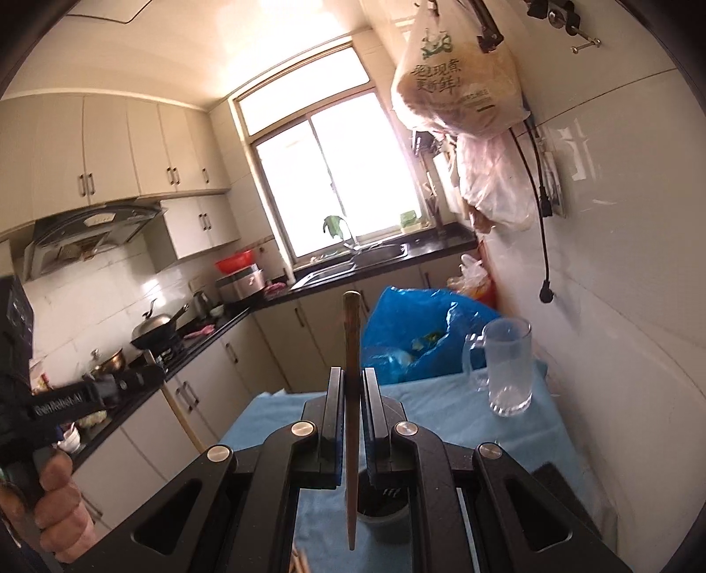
Operator: Which has more distance from the camera: the point at (x=238, y=280) or the point at (x=290, y=252)?
Robot: The point at (x=290, y=252).
Operator: The point at (x=314, y=269) closer than 0.86m to the lens?
Robot: No.
Operator: Let me know the depth of the point at (x=155, y=270).
Robot: 1.57m.
Operator: Which is closer to where the photo was taken from, the point at (x=366, y=364) or the point at (x=310, y=373)?
Robot: The point at (x=366, y=364).
Operator: What distance is there between the point at (x=314, y=269) and the point at (x=238, y=280)?
Robot: 0.64m.
Operator: Estimate the camera's range to the point at (x=523, y=109).
Robot: 0.29m.
Operator: What is the distance between the point at (x=310, y=373) and the point at (x=366, y=364), measured point to point?
Robot: 1.15m.
